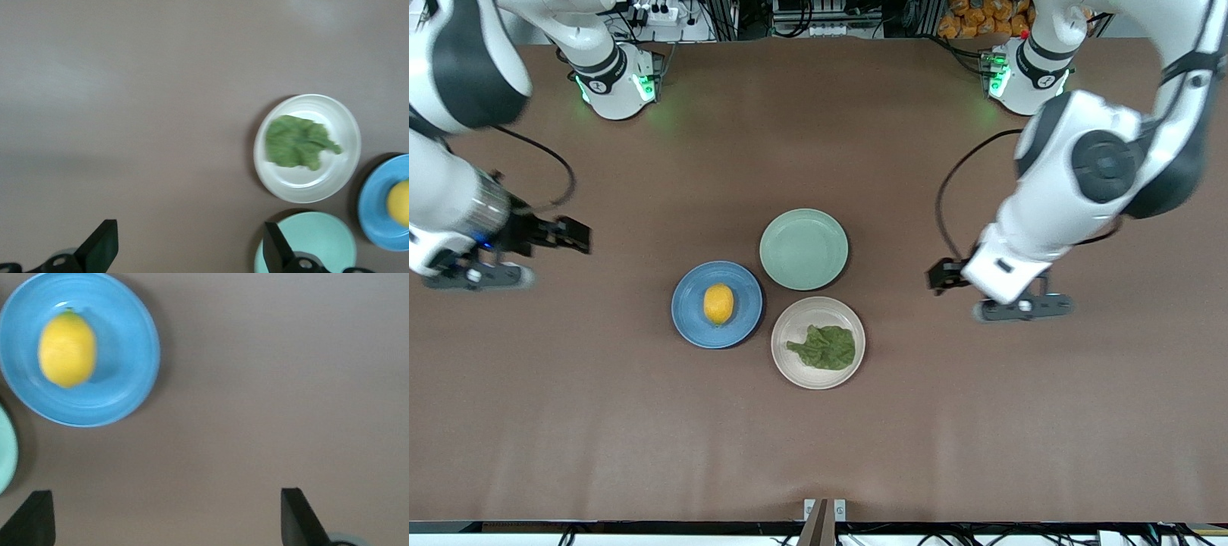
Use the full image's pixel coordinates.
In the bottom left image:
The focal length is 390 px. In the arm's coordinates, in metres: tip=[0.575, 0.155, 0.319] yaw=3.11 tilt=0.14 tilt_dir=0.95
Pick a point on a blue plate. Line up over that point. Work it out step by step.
Blue plate: at (127, 372)
Where the gripper would land: (203, 340)
Error right in the picture ≈ -0.096 m
Error up in the picture ≈ -0.038 m
Picture right, in the arm's axes = (cos(yaw), sin(yaw)) = (cos(3.11), sin(3.11)) = (-1.000, 0.032)
Picture up, in the arm's axes = (-sin(yaw), cos(yaw)) = (-0.032, -1.000)
Move = error right * picture right + error up * picture up = -0.096 * (-1.000, 0.032) + (-0.038) * (-0.032, -1.000) = (0.097, 0.035) m
Goal = tip + move = (0.575, 0.155) + (0.097, 0.035) = (0.672, 0.190) m
Distance to move = sqrt(0.097^2 + 0.035^2) = 0.103 m
Lined up already (within 0.02 m)? 0.103 >= 0.02, so no
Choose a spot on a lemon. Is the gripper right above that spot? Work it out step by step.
Lemon: at (67, 349)
Where the gripper would land: (203, 340)
Error right in the picture ≈ -0.149 m
Error up in the picture ≈ 0.002 m
Picture right, in the arm's axes = (cos(yaw), sin(yaw)) = (cos(3.11), sin(3.11)) = (-1.000, 0.032)
Picture up, in the arm's axes = (-sin(yaw), cos(yaw)) = (-0.032, -1.000)
Move = error right * picture right + error up * picture up = -0.149 * (-1.000, 0.032) + 0.002 * (-0.032, -1.000) = (0.149, -0.007) m
Goal = tip + move = (0.575, 0.155) + (0.149, -0.007) = (0.724, 0.148) m
Distance to move = sqrt(0.149^2 + (-0.007)^2) = 0.149 m
Lined up (within 0.02 m)? 0.149 >= 0.02, so no
